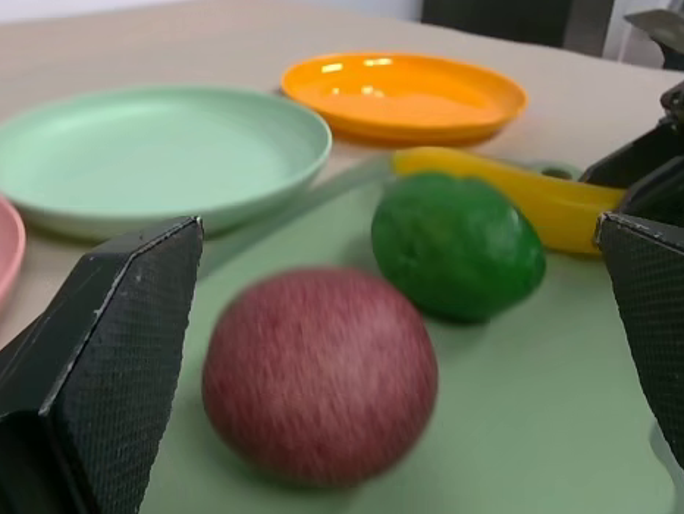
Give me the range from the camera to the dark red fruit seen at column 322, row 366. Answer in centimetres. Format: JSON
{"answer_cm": 13.7}
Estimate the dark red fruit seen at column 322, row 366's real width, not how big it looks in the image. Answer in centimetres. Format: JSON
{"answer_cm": 6.1}
